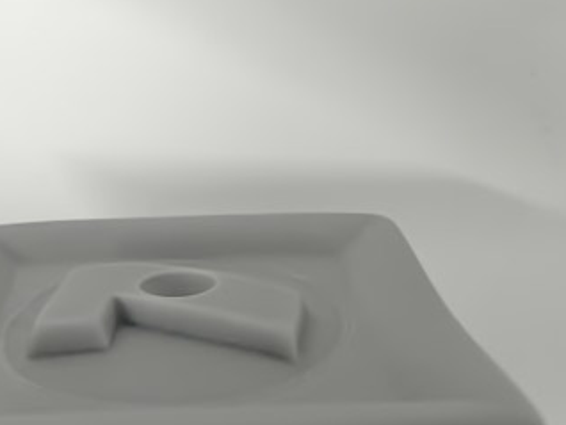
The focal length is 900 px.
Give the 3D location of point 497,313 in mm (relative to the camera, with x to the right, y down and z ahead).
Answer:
(37, 18, 162)

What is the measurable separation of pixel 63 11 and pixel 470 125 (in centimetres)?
6.9

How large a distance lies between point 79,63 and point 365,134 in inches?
1.92

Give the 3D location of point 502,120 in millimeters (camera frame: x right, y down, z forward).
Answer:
(36, -15, 153)

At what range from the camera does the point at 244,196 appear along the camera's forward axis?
0.153 meters

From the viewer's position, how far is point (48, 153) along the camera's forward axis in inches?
5.87

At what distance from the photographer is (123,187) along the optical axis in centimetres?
15.1

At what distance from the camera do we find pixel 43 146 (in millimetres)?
149

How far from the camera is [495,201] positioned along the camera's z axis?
0.514 feet

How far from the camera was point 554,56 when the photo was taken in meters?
0.151

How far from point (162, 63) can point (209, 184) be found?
2.2 centimetres

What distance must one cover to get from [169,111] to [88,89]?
14 mm

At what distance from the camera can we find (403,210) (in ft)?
0.512

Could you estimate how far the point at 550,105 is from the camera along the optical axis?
0.502 ft

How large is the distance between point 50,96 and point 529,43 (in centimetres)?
7.8

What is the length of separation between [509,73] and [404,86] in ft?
0.055

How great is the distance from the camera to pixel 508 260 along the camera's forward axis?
160mm

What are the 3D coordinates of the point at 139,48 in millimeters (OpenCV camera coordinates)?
(-23, -27, 146)
